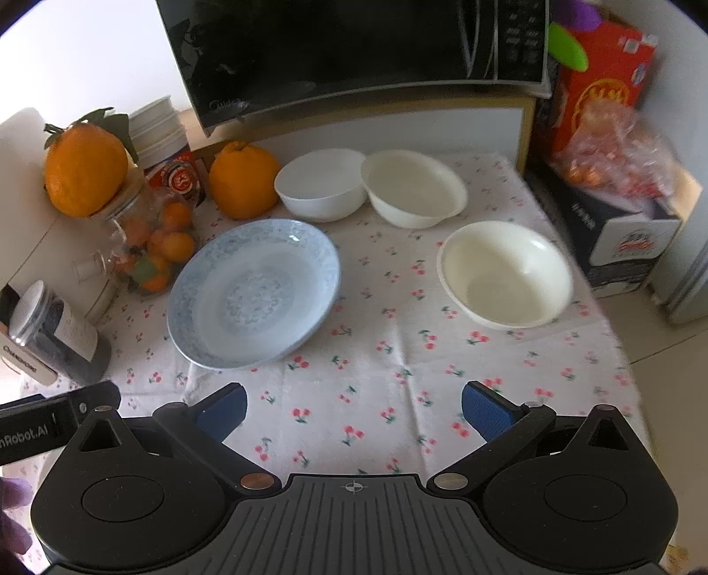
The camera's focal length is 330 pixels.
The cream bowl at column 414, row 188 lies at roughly 36.7 centimetres from the camera.
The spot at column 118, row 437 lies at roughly 6.1 centimetres from the camera.
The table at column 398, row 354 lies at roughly 26.7 centimetres from the camera.
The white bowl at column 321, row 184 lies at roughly 39.0 centimetres from the camera.
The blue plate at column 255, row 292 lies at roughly 31.8 centimetres from the camera.
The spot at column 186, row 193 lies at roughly 38.7 centimetres from the camera.
